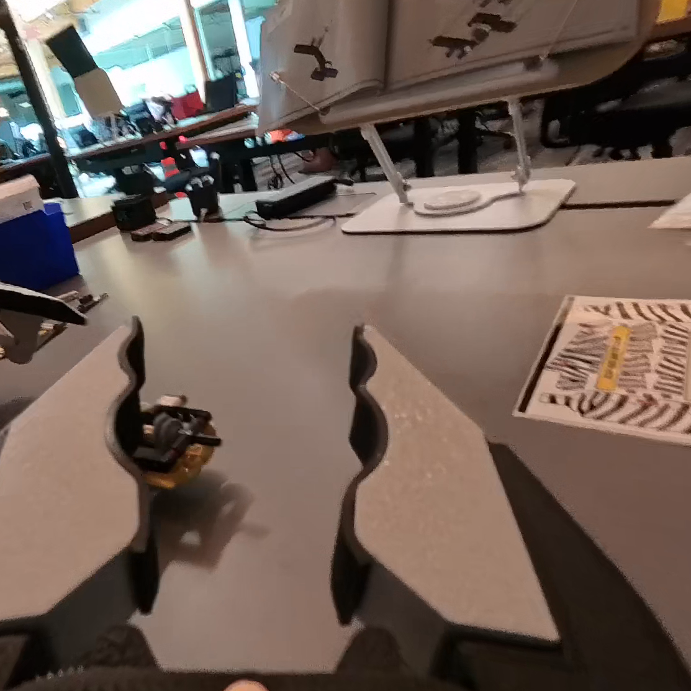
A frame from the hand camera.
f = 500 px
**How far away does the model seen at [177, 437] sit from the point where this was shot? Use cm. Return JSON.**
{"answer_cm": 23.7}

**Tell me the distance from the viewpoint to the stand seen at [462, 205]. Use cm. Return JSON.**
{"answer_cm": 60.3}

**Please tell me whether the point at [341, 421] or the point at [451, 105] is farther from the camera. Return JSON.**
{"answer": "point at [451, 105]"}

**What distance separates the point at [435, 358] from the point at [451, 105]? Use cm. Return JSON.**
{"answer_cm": 27.4}

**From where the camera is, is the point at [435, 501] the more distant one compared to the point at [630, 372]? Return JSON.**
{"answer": false}

